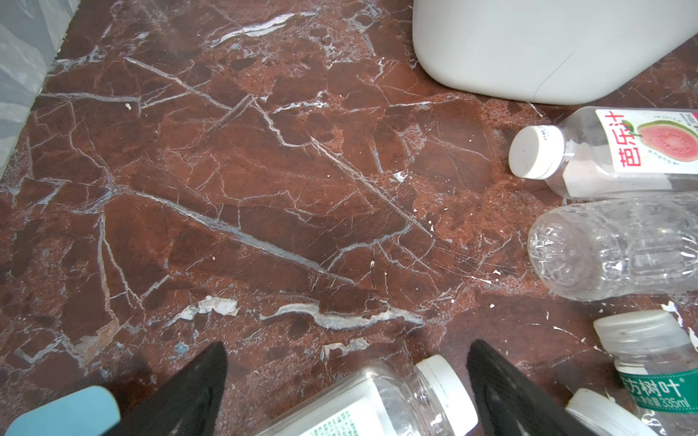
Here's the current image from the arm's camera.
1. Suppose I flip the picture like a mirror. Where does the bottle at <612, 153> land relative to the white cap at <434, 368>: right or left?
left
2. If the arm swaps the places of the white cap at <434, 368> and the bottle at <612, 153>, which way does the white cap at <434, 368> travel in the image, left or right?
right
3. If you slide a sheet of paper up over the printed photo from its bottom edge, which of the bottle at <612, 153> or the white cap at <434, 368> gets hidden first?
the white cap
